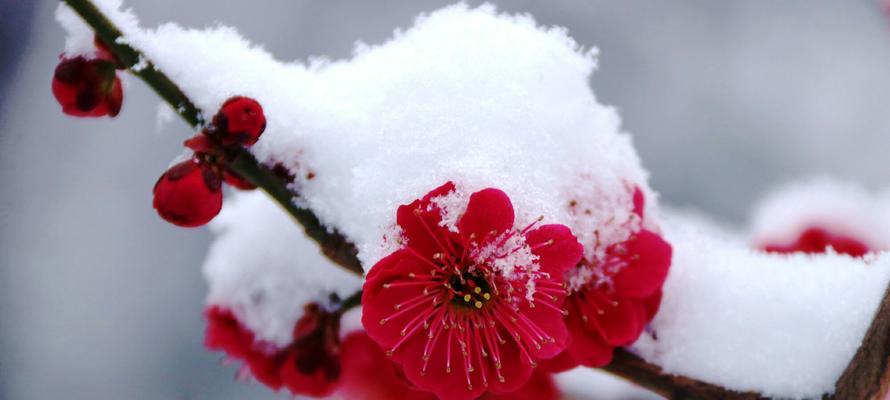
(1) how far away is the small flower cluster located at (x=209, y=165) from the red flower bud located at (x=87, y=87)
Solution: ~1.8 centimetres.
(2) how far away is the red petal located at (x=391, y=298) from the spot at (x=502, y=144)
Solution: ~2.2 centimetres.
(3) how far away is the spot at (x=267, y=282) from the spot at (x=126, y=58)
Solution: ~4.4 centimetres.
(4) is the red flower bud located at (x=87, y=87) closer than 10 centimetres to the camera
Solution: No.
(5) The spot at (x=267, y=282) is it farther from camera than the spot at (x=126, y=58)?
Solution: Yes.
